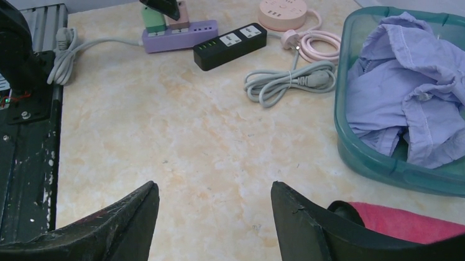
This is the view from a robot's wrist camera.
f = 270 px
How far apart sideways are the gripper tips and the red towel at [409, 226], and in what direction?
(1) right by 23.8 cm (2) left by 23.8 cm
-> (1)
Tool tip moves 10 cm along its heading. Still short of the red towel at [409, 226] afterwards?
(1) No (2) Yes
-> (1)
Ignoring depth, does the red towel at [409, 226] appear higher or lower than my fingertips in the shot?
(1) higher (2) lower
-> (2)
